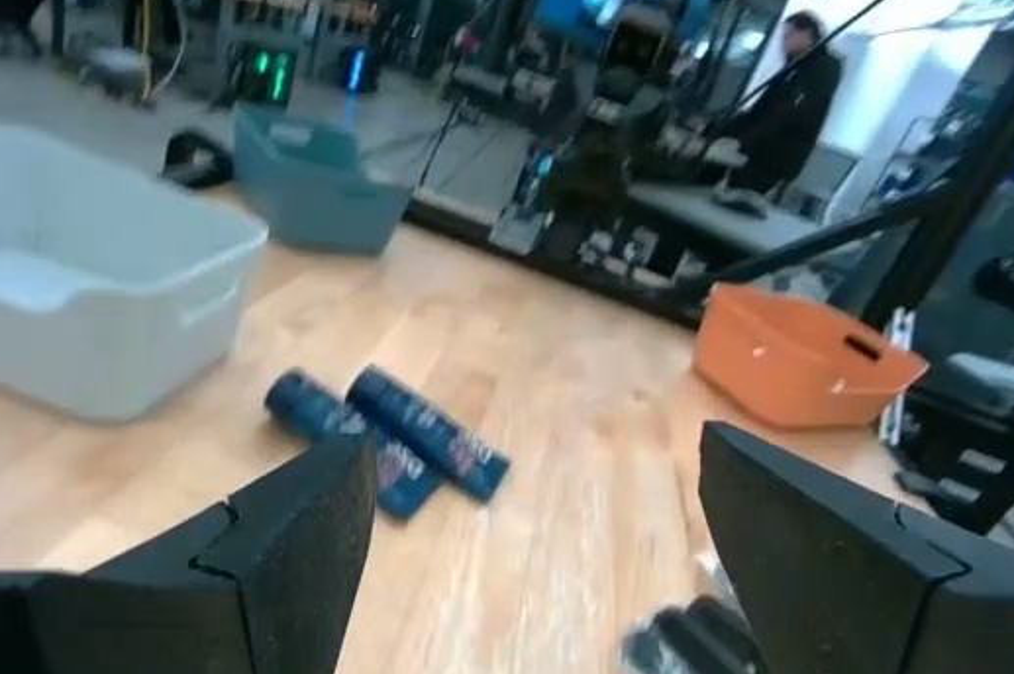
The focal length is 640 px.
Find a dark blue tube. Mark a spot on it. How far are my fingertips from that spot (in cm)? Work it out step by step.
Where the fingertips would meet: at (534, 444), depth ≈ 11.0 cm
Dark blue tube: at (385, 402), depth ≈ 36.6 cm
Ahead = object depth - fingertip depth = 36.6 - 11.0 = 25.6 cm
Right of the fingertips ≈ -6.2 cm
Down from the fingertips ≈ 2.1 cm
Distance = √(ahead² + right² + down²) = √(25.6² + (-6.2)² + 2.1²) = 26.4 cm
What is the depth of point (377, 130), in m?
3.934
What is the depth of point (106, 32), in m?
3.882
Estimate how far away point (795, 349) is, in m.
0.530
